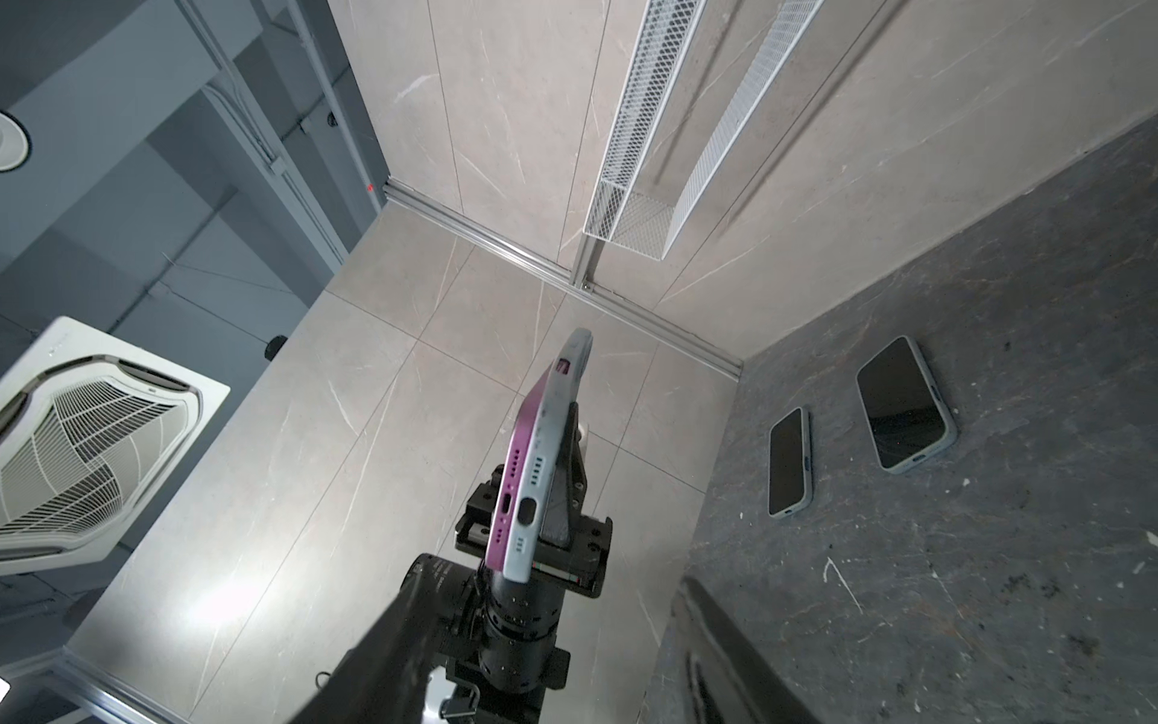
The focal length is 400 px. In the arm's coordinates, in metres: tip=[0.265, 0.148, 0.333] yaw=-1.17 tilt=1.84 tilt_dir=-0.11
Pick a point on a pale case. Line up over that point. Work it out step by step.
Pale case: at (538, 482)
Spot straight below the gripper: below the image
Offset right in the image ≈ 0.013 m
Offset up in the image ≈ 0.046 m
Image right, in the arm's axes = (cos(yaw), sin(yaw)) = (cos(-1.17), sin(-1.17)) = (0.390, -0.921)
Image up, in the arm's axes = (-sin(yaw), cos(yaw)) = (0.921, 0.390)
Move = offset right × image right + offset up × image up = 0.013 × (0.390, -0.921) + 0.046 × (0.921, 0.390) = (0.047, 0.006) m
Target = tip + move = (0.265, 0.148) + (0.047, 0.006) = (0.312, 0.154) m
Length of the move = √(0.047² + 0.006²) = 0.047 m
Lined up before moving (within 0.02 m)? 0.047 ≥ 0.02, so no
